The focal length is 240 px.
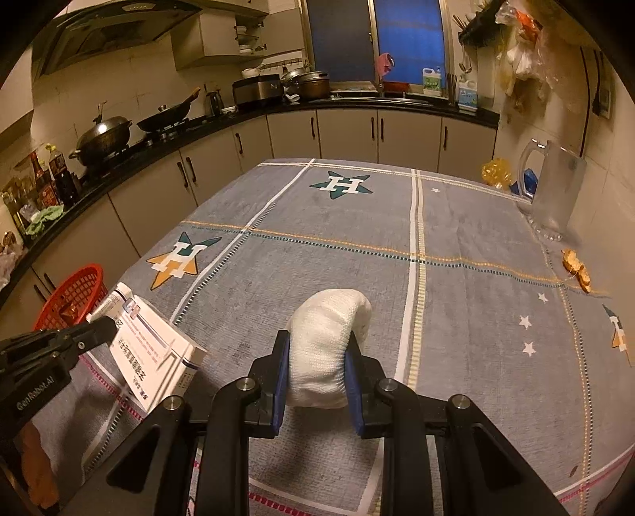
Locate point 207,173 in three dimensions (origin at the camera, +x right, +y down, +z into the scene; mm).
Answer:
(-523, -500, 1053)

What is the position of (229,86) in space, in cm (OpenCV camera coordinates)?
(-70.1, -158.7, 151.4)

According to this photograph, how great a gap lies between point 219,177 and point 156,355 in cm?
123.4

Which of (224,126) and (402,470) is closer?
(402,470)

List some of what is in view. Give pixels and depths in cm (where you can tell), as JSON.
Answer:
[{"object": "crumpled white tissue wad", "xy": [328, 341], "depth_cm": 10.2}, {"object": "yellow bag", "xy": [496, 172], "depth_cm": 60.3}, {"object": "clear glass jug", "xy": [552, 190]}]

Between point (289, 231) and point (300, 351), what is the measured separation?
0.682 ft

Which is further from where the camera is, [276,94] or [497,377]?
[276,94]

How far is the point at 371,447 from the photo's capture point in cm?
12.0

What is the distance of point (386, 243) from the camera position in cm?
26.2

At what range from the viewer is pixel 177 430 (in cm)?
5.2

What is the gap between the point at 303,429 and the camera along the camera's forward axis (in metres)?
0.13

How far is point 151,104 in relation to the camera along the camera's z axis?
0.99m

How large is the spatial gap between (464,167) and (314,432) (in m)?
1.49

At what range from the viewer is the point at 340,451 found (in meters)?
0.12

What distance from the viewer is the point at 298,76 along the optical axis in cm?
134.9

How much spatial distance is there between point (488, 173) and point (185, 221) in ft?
2.91

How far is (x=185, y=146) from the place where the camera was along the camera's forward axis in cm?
87.5

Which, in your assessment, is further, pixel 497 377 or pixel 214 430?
pixel 497 377
